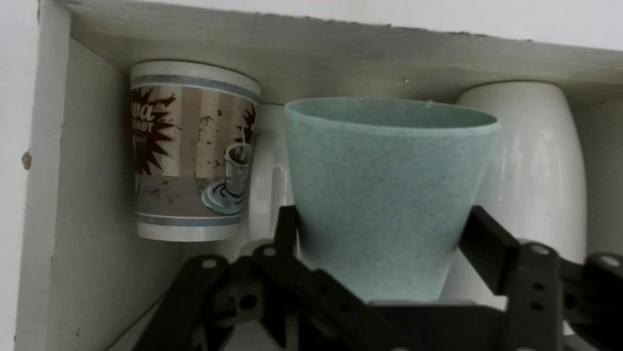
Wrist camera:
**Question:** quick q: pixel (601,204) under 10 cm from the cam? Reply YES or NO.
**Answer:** NO

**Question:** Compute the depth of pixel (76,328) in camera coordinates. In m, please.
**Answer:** Looks like 0.213 m.

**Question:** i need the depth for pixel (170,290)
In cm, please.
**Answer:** The camera is 9.9 cm from pixel (170,290).

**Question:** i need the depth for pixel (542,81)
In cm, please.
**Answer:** Roughly 21.9 cm from the viewpoint.

